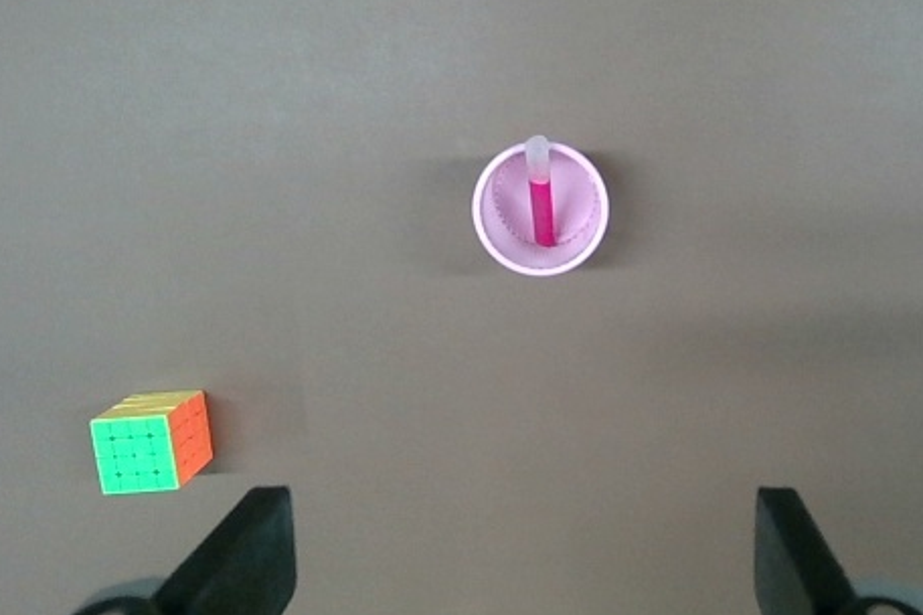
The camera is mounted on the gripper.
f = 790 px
my fingertips and the pink marker located at x=543, y=197: how far apart in metres?

The pink marker located at x=543, y=197 is 0.391 m away.

